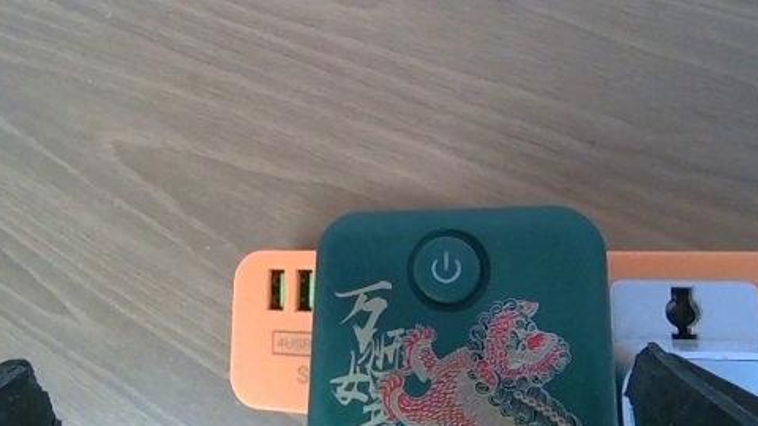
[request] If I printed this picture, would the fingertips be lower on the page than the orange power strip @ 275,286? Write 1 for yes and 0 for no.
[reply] 1
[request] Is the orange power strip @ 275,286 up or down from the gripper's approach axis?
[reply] down
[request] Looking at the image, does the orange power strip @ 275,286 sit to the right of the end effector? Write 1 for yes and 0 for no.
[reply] 0
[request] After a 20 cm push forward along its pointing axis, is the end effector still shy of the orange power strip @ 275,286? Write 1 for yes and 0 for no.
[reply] 0
